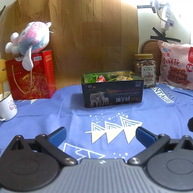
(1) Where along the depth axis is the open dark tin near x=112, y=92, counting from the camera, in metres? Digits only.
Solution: 0.340
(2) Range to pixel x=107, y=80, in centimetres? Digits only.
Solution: 45.6
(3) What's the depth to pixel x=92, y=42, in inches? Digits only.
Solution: 18.0
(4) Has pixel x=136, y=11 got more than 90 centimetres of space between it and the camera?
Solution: No.
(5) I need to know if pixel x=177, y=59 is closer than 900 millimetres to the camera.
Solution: Yes.
